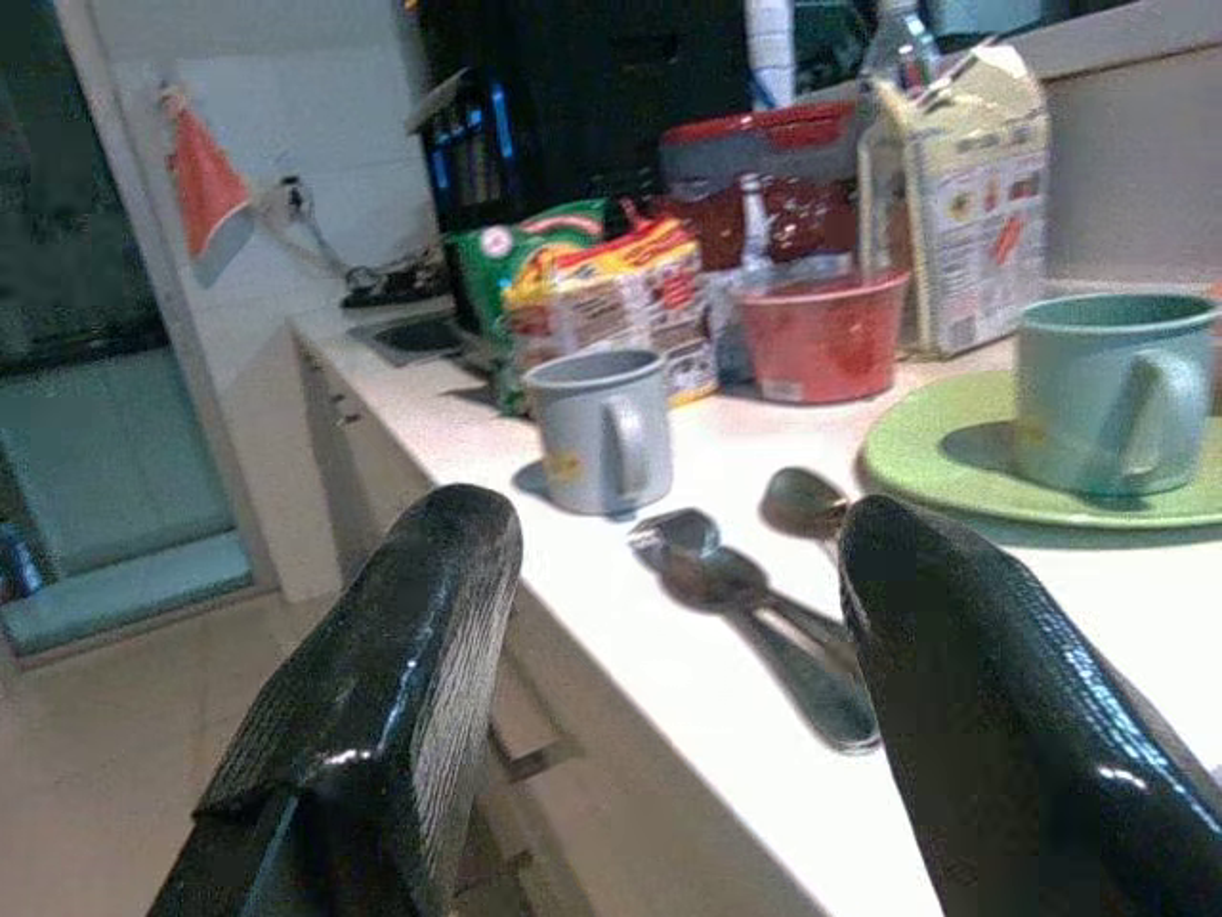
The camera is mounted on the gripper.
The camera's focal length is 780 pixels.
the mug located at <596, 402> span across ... 0.071 metres
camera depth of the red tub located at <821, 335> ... 0.546 metres
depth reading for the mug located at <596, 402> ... 0.418 metres
